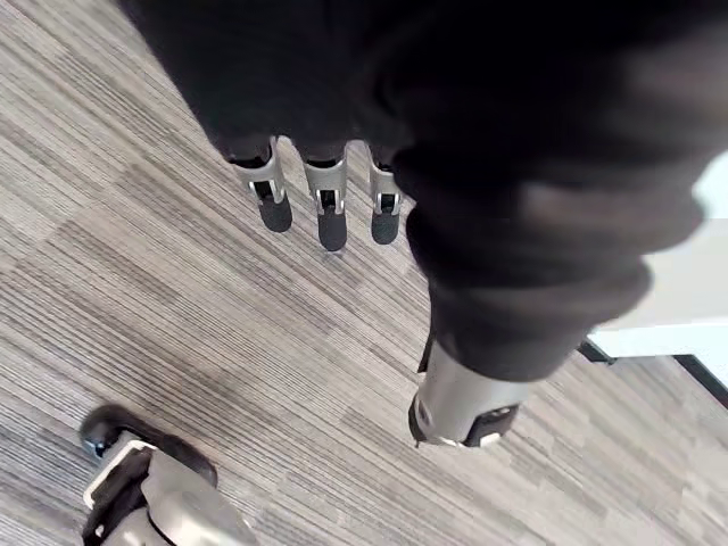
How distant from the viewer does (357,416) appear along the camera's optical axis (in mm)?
608

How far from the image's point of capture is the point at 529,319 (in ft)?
0.250

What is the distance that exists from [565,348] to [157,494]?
34.5 centimetres

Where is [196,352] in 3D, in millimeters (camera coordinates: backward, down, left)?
(-531, 105, 273)

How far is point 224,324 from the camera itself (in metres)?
0.553

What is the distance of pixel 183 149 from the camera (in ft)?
1.890

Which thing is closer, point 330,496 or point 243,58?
point 243,58

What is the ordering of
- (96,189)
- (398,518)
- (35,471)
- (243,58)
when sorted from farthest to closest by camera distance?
(398,518) → (96,189) → (35,471) → (243,58)

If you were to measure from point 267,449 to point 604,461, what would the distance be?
779 millimetres

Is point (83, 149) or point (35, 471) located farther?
point (83, 149)

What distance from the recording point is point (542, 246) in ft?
0.201

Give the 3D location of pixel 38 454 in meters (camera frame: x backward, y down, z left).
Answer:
(-0.441, 0.221, 0.434)

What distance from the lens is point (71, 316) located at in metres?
0.480

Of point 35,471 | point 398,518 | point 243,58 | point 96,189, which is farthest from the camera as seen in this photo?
point 398,518

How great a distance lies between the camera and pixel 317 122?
0.267 feet

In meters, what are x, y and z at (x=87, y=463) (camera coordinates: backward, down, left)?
(-0.457, 0.240, 0.382)

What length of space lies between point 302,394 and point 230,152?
1.639ft

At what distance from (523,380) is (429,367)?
0.030 metres

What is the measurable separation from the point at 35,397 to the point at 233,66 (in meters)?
0.596

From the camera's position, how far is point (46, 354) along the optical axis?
46.2 centimetres

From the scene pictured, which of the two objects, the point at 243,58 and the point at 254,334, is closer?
the point at 243,58

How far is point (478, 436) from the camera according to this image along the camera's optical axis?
152mm

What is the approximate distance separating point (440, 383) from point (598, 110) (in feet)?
0.292
